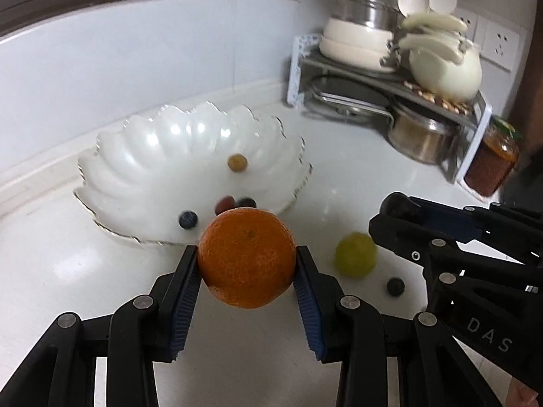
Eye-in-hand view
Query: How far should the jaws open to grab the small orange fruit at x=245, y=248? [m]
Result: Close to 0.040 metres.
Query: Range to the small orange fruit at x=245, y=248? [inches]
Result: 4.0 inches from the camera.
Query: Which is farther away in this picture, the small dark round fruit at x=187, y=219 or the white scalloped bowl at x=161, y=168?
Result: My answer is the white scalloped bowl.
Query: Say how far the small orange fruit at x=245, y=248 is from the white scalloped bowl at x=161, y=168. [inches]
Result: The distance is about 12.4 inches.
